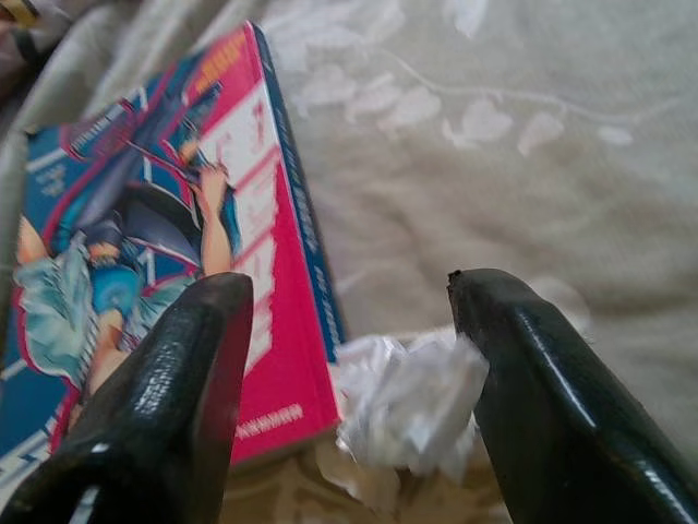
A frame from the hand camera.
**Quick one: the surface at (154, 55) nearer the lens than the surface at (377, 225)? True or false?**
false

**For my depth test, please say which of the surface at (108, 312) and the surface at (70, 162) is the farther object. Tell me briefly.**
The surface at (70, 162).

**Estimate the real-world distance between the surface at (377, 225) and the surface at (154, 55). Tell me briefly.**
roughly 20.5cm

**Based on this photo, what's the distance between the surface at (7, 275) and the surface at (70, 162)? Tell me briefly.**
Just about 7.0cm.

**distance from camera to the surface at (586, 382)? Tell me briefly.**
Around 6.0cm.

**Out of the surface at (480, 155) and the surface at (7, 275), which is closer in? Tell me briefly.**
I'd say the surface at (480, 155).

